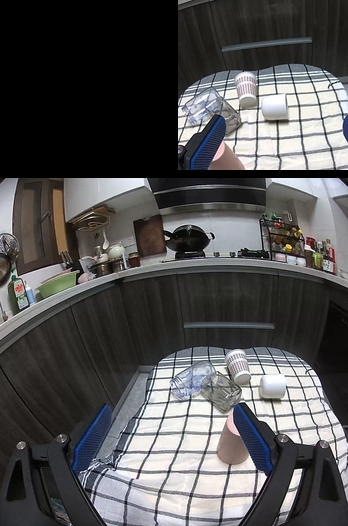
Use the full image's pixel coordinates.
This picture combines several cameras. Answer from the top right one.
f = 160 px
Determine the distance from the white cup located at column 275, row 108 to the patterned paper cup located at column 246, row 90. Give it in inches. 4.6 in.
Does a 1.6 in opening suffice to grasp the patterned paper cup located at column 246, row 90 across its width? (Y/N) N.
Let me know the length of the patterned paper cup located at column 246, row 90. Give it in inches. 4.6 in.
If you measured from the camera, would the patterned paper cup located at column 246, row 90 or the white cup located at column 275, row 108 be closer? The white cup.
